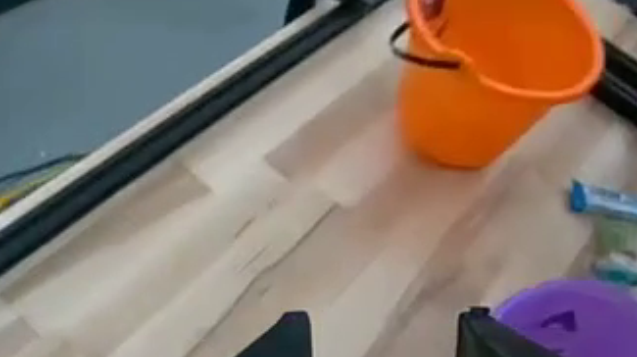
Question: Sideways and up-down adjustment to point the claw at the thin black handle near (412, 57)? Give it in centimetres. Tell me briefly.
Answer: Just 5.3 cm right and 1.1 cm up.

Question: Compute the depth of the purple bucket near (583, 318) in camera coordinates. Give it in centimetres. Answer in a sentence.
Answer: The depth is 41.7 cm.

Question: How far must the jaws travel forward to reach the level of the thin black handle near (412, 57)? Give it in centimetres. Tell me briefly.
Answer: 40.8 cm from the fingertips.

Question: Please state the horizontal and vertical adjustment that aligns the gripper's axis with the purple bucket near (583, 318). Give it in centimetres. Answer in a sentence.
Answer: The gripper should go 15.6 cm right and 14.3 cm down.

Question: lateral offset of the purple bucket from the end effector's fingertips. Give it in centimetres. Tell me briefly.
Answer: Just about 15.6 cm right.

